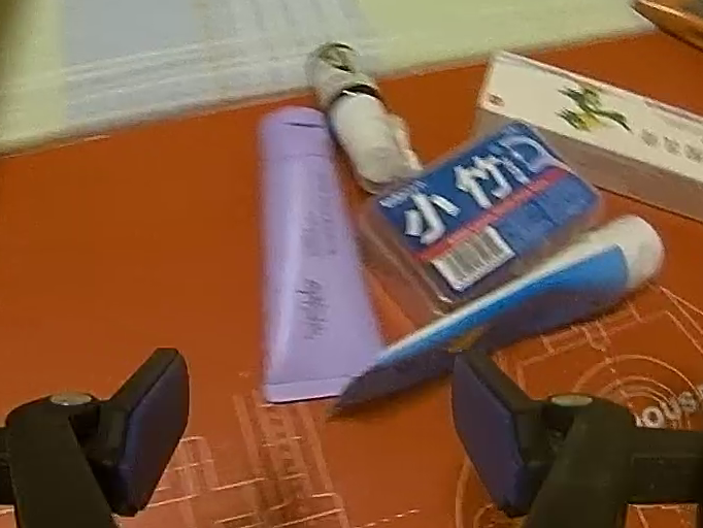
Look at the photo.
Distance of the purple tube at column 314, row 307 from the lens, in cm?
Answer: Approximately 26.9cm.
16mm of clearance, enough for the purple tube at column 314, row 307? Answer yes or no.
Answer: No
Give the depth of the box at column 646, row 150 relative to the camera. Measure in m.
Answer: Around 0.304m.
